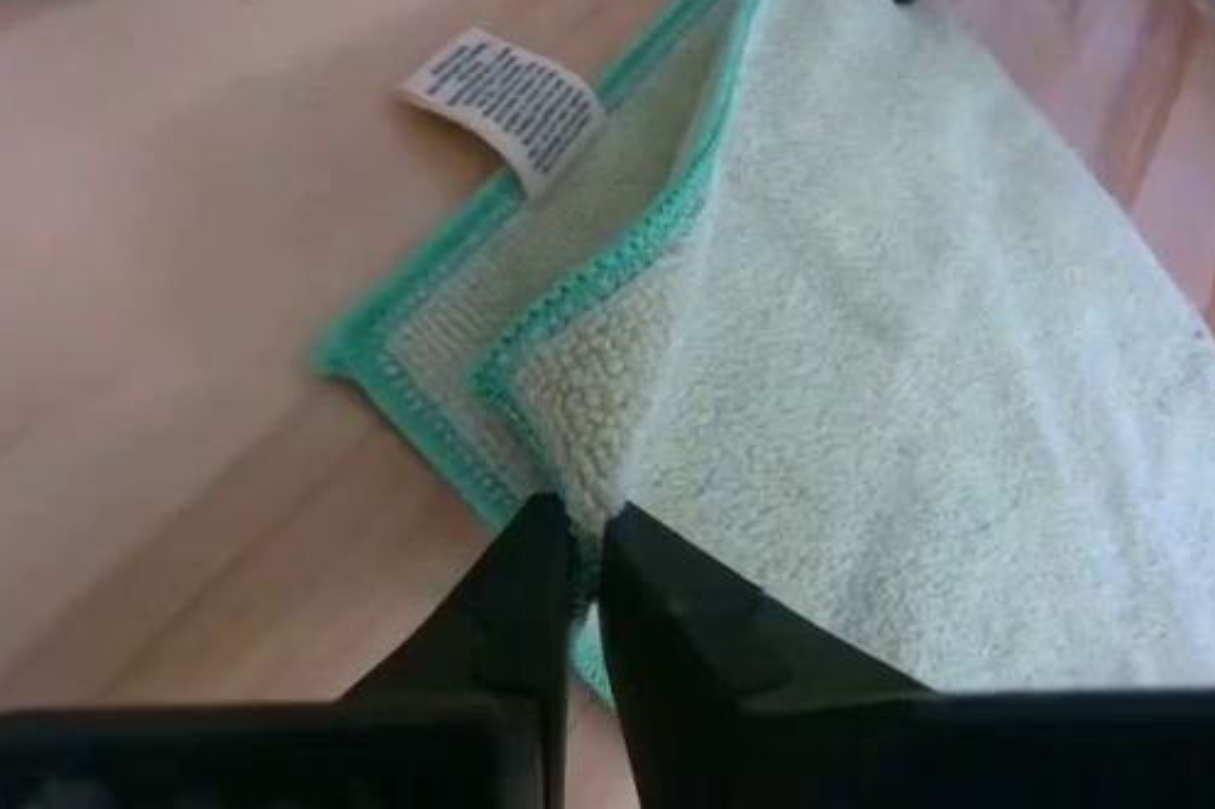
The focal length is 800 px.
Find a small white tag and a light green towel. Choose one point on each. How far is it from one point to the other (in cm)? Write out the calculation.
Small white tag: at (490, 86), depth: about 13.0 cm
Light green towel: at (827, 333), depth: about 15.6 cm
Gap across the image: about 7.6 cm
Depth gap = 15.6 - 13.0 = 2.6 cm
Distance = sqrt(gap across the image^2 + depth gap^2) = sqrt(7.6^2 + 2.6^2) = 8.0 cm
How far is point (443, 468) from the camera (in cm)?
11.1
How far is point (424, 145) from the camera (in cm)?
12.3
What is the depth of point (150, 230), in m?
0.101
